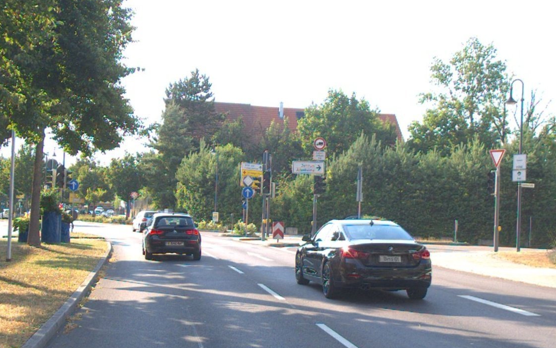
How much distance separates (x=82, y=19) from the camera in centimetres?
1600

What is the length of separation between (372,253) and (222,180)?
53791 millimetres

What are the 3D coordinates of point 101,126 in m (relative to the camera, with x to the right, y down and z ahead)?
(-5.98, -1.53, 26.93)

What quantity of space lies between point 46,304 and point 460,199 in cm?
4722

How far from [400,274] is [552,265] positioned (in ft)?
45.3

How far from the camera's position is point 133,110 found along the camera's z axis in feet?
98.0

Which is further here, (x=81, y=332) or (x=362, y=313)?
(x=362, y=313)

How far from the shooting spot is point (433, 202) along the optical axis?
57.2m

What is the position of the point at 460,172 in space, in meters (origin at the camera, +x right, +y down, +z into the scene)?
(12.37, -0.09, 55.86)

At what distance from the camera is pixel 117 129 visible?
26.8 metres

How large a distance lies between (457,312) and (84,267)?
9.95 m

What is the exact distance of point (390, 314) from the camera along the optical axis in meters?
12.5

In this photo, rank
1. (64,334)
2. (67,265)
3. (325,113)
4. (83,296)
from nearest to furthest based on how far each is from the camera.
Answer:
(64,334) < (83,296) < (67,265) < (325,113)

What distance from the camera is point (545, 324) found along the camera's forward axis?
38.9 ft

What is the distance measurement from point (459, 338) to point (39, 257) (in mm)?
16309

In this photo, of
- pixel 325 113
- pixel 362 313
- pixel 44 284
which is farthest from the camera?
pixel 325 113

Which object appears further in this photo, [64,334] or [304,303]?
[304,303]

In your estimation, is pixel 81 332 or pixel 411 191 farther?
pixel 411 191

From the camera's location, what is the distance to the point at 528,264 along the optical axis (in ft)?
85.1

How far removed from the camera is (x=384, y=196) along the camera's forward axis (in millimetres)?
58438

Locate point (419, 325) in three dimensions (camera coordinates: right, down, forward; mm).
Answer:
(1965, 2016, 11336)

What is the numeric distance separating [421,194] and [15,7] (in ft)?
167

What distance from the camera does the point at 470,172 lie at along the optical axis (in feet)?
183
